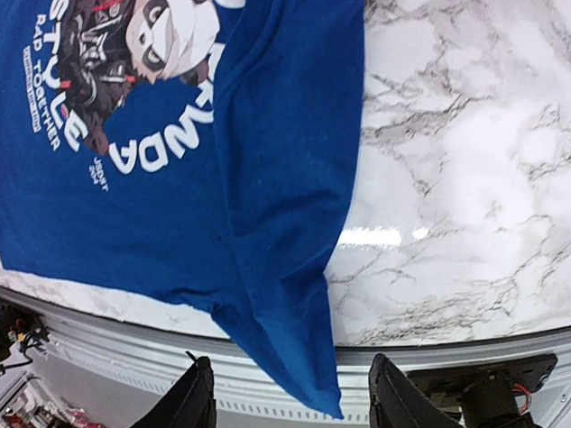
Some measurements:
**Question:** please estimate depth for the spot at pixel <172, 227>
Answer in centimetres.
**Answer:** ~25 cm

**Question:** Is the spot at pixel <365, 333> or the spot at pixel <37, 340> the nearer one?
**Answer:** the spot at pixel <365, 333>

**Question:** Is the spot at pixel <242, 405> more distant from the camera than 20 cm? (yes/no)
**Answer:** yes

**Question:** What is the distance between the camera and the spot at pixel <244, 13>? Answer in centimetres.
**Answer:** ~17 cm

